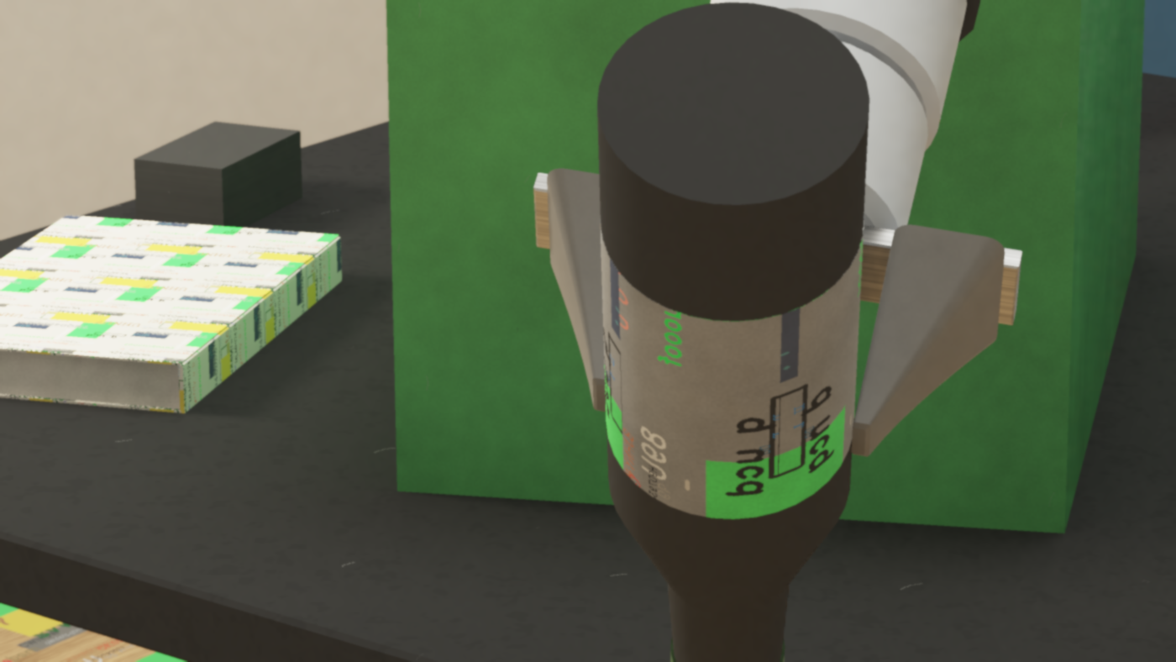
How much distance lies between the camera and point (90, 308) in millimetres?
1697

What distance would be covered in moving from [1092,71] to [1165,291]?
0.998ft

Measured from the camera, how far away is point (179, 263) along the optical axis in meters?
1.762

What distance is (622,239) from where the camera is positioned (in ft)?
2.874

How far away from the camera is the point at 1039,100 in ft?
4.720

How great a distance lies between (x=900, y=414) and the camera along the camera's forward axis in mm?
961

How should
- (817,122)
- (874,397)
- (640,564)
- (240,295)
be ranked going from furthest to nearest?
(240,295) > (640,564) > (874,397) > (817,122)

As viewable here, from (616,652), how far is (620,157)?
54.2cm

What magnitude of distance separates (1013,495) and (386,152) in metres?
0.625

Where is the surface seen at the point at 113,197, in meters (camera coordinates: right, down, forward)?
(-0.555, -0.157, 4.603)

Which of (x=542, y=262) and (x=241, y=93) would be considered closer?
(x=542, y=262)

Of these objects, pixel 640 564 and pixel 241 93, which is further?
pixel 241 93

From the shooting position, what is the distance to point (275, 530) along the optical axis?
58.87 inches

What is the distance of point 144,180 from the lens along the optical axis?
1888 millimetres

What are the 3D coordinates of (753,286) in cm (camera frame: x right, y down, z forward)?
(3.7, -1.0, 86.8)

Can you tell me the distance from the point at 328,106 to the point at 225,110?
6.25 inches

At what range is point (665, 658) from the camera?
1.370m
